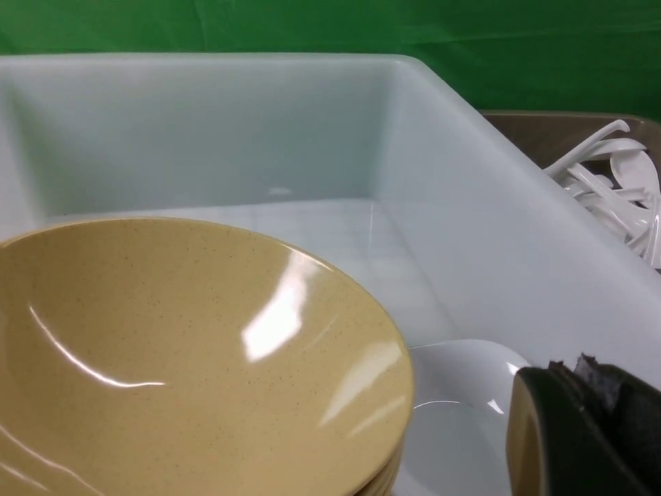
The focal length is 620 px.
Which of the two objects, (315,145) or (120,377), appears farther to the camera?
(315,145)

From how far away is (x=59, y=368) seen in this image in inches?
12.93

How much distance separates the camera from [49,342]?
33.0cm

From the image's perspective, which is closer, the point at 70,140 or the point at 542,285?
the point at 542,285

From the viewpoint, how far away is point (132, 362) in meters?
0.356

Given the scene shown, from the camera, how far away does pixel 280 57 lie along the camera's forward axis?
1.915ft

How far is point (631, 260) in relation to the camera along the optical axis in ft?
1.105

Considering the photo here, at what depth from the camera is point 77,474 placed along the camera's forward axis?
0.295 metres

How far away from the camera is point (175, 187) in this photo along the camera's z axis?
0.617 meters

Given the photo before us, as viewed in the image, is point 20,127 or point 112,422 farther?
point 20,127

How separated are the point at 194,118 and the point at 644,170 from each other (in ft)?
1.533

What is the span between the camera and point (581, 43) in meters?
0.652

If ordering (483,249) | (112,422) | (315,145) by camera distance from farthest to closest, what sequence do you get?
(315,145) > (483,249) > (112,422)

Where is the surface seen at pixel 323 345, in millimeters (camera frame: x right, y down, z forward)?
(-4, 54, 344)

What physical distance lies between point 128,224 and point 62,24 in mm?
341

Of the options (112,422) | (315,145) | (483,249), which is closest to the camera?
(112,422)

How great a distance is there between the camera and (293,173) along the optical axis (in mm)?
635

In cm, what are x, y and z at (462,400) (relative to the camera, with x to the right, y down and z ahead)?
(8.8, 10.2, 41.3)

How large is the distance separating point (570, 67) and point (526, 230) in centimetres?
34.1

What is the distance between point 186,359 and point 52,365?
0.238 feet

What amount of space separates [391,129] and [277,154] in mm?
116

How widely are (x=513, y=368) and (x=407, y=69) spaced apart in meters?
0.310

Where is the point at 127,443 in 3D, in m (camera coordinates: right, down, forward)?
(-0.105, 0.101, 0.323)
